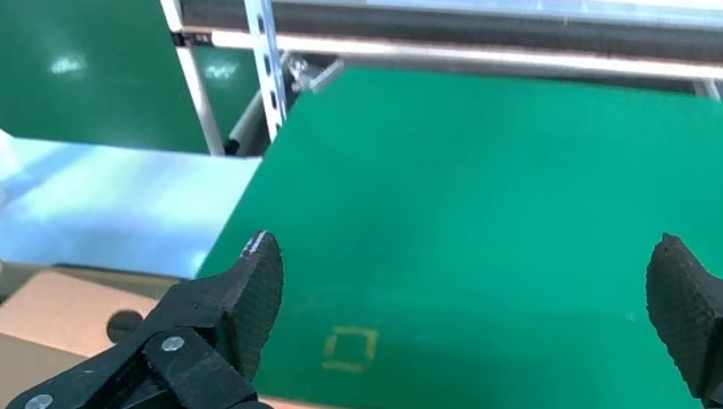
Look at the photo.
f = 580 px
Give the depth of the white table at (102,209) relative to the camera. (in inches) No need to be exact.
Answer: About 31 in.
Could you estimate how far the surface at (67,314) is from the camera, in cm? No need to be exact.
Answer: It's about 39 cm away.
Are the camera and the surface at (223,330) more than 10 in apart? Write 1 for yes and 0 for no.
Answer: 0
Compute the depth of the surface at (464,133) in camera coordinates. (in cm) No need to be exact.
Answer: Close to 62 cm.
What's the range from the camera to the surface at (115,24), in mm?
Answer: That's 2705 mm.
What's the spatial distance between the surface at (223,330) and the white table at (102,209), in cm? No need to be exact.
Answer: Looks like 72 cm.
